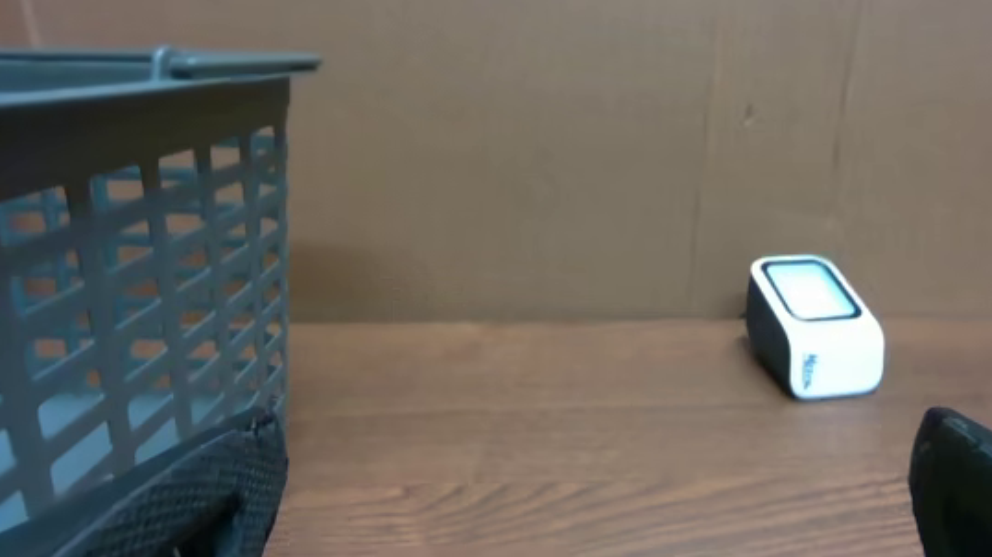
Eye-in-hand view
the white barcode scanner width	11 cm
